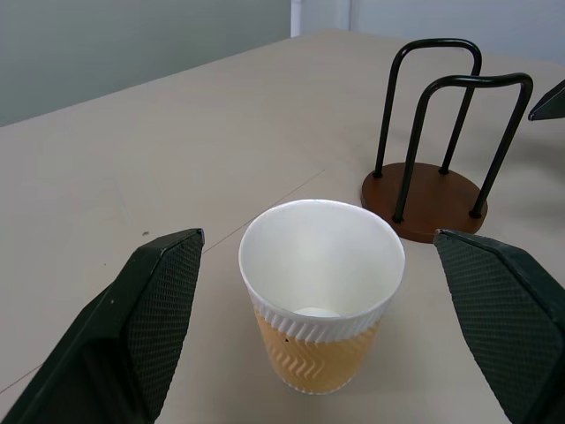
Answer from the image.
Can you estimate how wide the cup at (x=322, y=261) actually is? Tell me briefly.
The true width of the cup at (x=322, y=261) is 6.8 centimeters.

